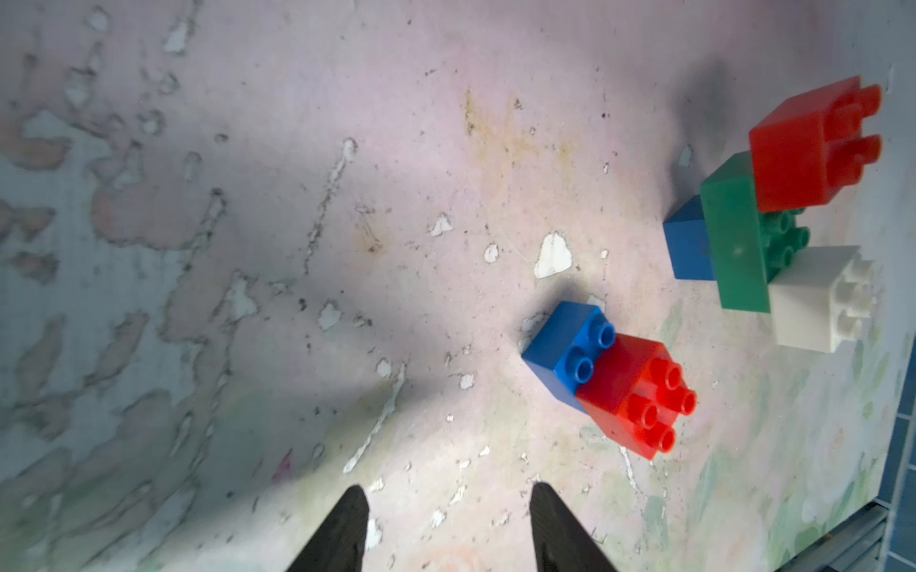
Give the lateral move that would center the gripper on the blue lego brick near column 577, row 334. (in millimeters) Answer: right 49 mm
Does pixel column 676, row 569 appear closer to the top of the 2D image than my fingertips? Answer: nope
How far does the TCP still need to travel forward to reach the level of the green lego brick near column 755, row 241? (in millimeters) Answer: 68 mm
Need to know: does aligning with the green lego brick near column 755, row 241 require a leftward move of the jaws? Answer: nope
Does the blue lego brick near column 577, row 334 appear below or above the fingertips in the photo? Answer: above
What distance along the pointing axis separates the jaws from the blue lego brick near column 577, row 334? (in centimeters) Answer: 4.2 cm
